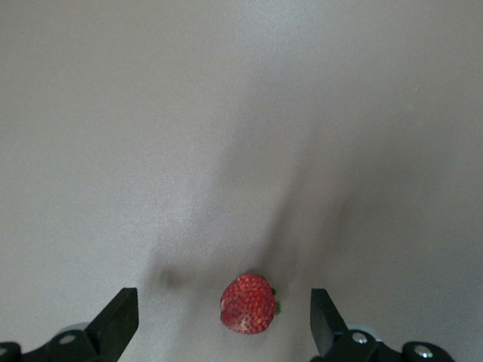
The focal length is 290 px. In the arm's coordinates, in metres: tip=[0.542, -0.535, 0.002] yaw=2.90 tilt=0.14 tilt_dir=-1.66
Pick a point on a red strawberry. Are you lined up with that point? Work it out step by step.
Red strawberry: pixel (249, 305)
Going straight down, the gripper lands at: (225, 293)
Gap right in the image: about 0.013 m
Gap up in the image: about -0.005 m
Image right, in the arm's axes = (cos(yaw), sin(yaw)) = (cos(2.90), sin(2.90)) = (-0.971, 0.239)
Image up, in the arm's axes = (-sin(yaw), cos(yaw)) = (-0.239, -0.971)
Move = gap right * image right + gap up * image up = 0.013 * (-0.971, 0.239) + (-0.005) * (-0.239, -0.971) = (-0.011, 0.008) m
Goal = tip + move = (0.542, -0.535) + (-0.011, 0.008) = (0.531, -0.527) m
Length of the move = sqrt((-0.011)^2 + 0.008^2) = 0.014 m
Lined up (within 0.02 m)? 0.014 < 0.02, so yes
